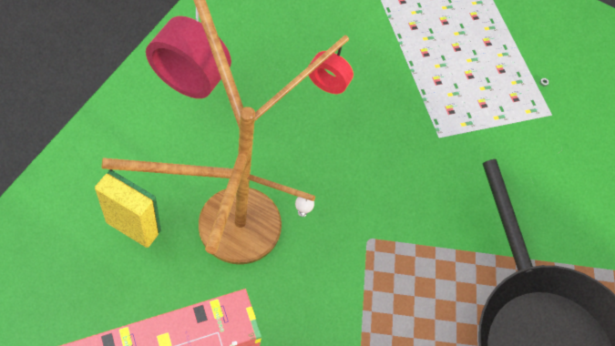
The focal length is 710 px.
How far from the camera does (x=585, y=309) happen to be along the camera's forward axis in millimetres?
1042

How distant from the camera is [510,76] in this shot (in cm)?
123.6

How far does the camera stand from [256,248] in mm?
1021

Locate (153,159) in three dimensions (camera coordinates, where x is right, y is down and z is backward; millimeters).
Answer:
(-234, -20, -1084)

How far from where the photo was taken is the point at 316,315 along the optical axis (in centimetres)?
99.9

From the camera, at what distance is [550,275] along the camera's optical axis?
1031mm

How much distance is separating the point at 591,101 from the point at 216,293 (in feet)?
2.37

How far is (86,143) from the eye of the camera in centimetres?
108.5

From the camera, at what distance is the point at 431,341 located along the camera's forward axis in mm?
999

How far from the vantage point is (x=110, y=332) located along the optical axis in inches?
26.72

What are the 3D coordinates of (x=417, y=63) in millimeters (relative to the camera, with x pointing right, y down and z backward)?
(190, -190, -1227)

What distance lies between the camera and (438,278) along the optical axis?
1.04 m

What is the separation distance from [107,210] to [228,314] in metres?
0.27

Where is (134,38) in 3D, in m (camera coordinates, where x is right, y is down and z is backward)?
(-0.496, -0.385, -2.035)

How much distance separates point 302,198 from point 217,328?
0.23 meters
